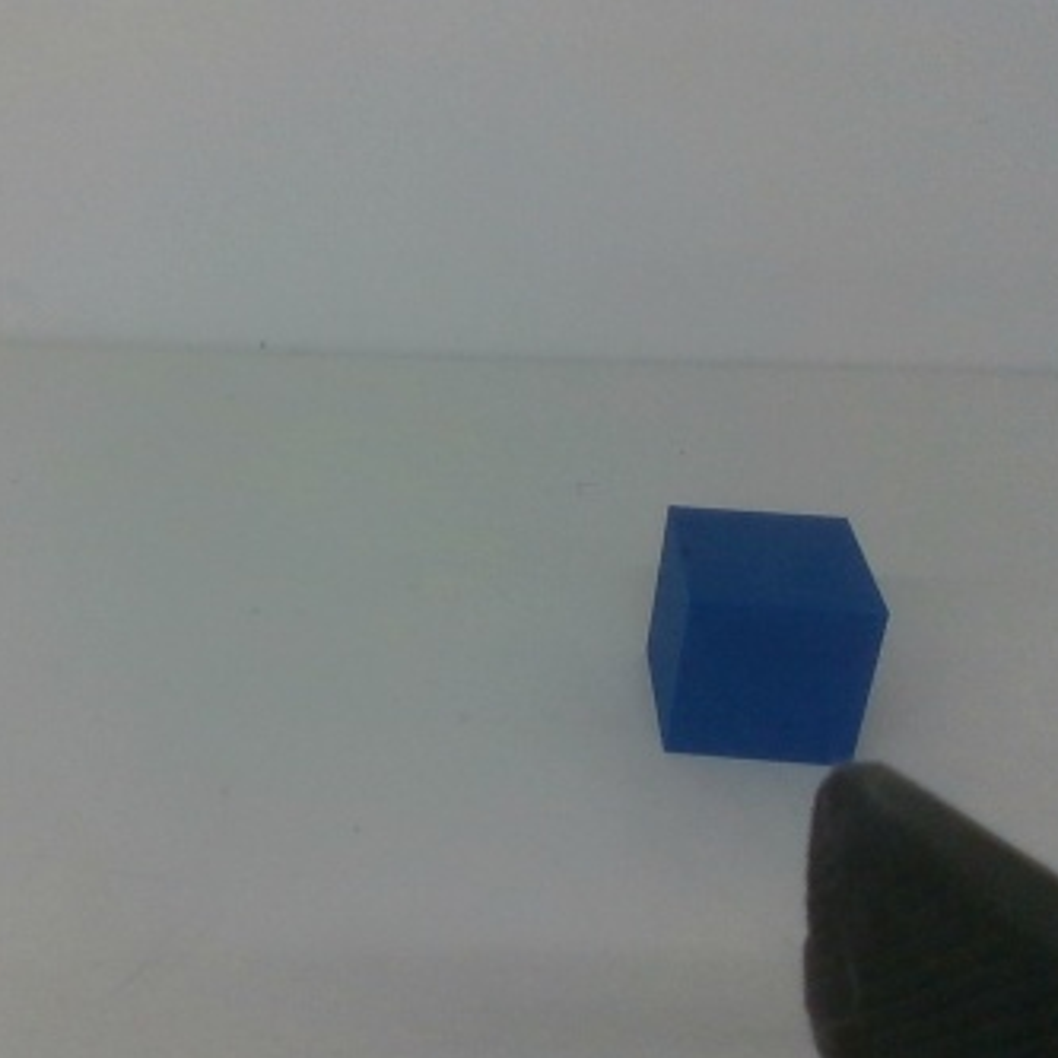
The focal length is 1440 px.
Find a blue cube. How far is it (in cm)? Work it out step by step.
Position in the image: (770, 611)
Endpoints: (757, 759), (777, 515)
Size in pixels = sqrt((777 - 757)^2 + (759 - 515)^2) = 245 px
Physical size ≈ 6.7 cm
Distance = focal length * physical size / size in pixels = 1440 * 6.7 / 245 = 39.4 cm
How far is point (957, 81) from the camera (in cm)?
57.0
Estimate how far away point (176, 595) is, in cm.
46.1
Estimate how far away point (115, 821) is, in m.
0.368
